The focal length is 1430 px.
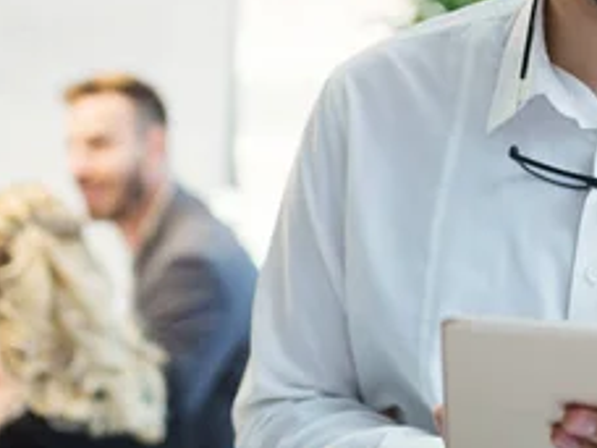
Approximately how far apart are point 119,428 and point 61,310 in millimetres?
231

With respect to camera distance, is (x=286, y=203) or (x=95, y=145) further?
(x=95, y=145)

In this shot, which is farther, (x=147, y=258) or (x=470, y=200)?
(x=147, y=258)

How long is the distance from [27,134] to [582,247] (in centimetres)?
146

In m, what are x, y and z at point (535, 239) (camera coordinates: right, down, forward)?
(0.22, 0.01, 1.34)

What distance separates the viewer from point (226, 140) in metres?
2.53

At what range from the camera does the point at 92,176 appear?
2554 millimetres

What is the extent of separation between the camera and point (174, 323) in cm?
254

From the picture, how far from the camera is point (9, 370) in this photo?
2557 mm

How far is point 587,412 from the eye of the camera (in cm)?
104

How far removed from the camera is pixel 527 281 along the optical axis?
52.6 inches

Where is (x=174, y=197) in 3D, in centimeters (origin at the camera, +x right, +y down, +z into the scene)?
(-22, -5, 254)

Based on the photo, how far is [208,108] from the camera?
2.53 meters

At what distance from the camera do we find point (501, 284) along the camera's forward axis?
1347 mm

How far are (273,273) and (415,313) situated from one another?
0.55 feet

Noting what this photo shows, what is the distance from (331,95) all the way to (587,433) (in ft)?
1.66

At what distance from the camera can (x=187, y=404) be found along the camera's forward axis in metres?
2.54

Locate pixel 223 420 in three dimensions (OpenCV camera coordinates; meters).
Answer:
(-0.13, 0.34, 2.54)

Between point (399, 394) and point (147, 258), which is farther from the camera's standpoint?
point (147, 258)

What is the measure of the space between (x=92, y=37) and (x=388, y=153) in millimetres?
1263

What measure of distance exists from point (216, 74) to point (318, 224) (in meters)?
1.17
